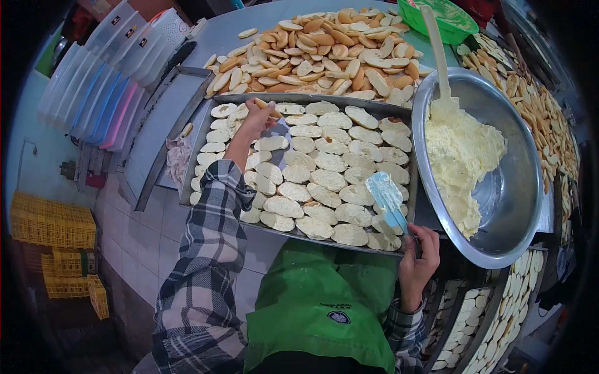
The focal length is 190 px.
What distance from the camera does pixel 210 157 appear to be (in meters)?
0.515

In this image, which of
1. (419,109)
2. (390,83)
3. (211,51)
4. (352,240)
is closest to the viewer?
(419,109)

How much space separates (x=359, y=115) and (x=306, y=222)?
30.2 cm

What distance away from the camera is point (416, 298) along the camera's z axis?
23.6 centimetres

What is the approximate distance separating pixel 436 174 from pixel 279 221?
0.420 m

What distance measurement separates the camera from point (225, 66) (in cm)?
57.9

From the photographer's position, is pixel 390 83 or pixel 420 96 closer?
pixel 420 96

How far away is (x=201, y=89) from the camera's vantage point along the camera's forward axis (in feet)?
1.816

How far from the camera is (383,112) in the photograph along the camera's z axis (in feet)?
1.443

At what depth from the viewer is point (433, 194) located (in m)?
0.271

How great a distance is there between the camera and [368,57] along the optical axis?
0.480 m

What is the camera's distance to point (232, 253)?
25.6 cm

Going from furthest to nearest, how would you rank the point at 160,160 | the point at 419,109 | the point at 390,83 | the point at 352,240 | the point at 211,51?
the point at 211,51, the point at 160,160, the point at 390,83, the point at 352,240, the point at 419,109

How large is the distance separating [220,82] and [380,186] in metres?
0.617

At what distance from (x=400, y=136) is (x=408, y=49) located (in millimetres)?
395

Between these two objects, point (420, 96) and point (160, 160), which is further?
point (160, 160)

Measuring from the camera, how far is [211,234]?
25.9 centimetres

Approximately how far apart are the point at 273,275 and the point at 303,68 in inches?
23.28

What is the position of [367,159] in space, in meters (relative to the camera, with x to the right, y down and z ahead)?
(0.160, -0.075, 0.437)

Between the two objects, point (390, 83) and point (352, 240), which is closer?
point (352, 240)

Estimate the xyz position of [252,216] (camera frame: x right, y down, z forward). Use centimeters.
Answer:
(-12.0, 6.3, 46.6)

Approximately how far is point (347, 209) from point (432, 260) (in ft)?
0.736

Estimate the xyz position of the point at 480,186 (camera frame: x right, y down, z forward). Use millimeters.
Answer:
(526, -14, 374)
